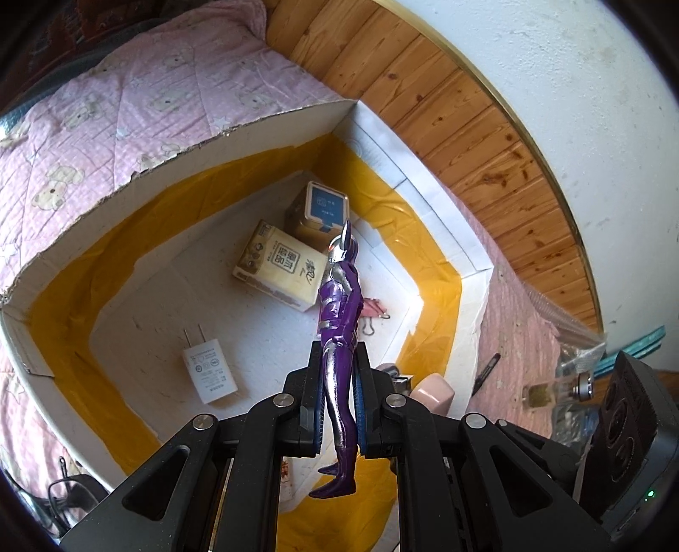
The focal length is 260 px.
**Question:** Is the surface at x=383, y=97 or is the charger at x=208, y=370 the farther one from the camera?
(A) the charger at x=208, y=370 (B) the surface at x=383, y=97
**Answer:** (B) the surface at x=383, y=97

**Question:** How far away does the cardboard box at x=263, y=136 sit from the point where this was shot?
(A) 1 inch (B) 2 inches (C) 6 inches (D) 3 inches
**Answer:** (C) 6 inches

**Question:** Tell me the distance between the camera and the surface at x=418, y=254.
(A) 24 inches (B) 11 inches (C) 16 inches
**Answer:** (B) 11 inches

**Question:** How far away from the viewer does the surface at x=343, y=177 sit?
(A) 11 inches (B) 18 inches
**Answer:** (A) 11 inches

